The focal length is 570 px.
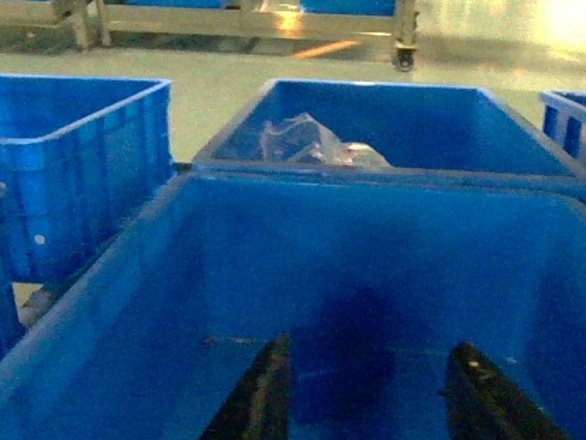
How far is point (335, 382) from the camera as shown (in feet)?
1.416

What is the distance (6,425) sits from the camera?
0.707ft

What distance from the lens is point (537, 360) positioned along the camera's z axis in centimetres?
44.3

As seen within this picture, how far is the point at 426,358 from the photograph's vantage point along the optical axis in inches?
19.14

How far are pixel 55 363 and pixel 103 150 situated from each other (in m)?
0.481

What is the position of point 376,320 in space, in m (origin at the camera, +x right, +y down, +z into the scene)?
(0.075, 0.089, 0.495)

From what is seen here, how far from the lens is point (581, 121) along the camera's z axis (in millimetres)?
727

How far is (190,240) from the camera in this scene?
17.97 inches

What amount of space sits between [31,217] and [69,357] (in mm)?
365

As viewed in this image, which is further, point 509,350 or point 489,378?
point 509,350

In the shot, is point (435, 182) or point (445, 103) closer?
point (435, 182)

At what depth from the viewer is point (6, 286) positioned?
0.455 m

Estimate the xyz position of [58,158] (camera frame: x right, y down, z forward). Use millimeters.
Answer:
(-239, -63, 586)

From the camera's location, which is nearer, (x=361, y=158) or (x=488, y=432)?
(x=488, y=432)

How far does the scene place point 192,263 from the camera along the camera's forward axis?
0.462 m

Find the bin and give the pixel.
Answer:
(505, 258)

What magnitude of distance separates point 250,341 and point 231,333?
0.061 ft

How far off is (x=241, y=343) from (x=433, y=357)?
0.564 feet
